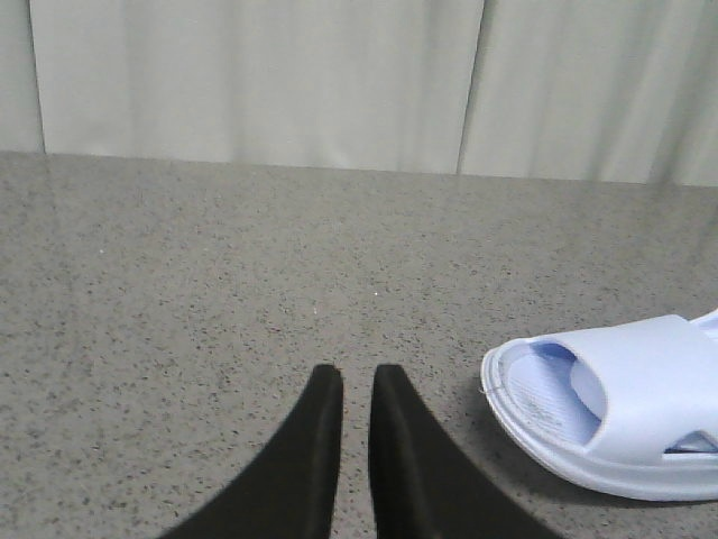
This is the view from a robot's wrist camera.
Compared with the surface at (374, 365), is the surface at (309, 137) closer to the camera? No
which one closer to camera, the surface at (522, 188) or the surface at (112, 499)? The surface at (112, 499)
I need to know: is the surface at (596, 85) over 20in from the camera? Yes
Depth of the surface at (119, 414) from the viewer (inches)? Approx. 11.0in
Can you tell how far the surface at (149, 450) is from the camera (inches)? Approx. 10.3in
